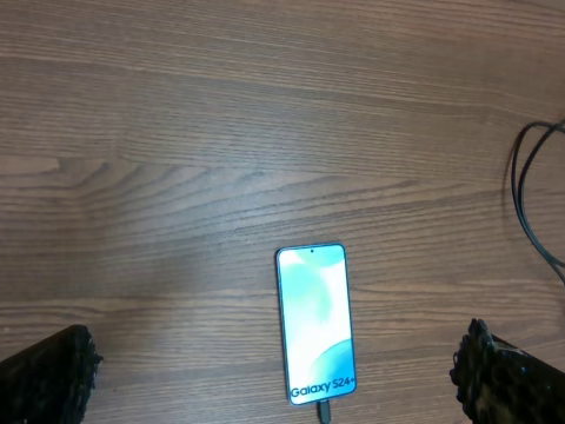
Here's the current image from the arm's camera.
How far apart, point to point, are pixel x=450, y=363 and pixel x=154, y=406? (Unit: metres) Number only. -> 0.333
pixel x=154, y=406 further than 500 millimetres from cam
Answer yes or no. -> no
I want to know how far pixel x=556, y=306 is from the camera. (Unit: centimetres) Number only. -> 51.0
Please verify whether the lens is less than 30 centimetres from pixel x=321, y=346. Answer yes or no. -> no
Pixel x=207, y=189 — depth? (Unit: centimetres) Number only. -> 37.5
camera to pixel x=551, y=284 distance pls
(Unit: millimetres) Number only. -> 509
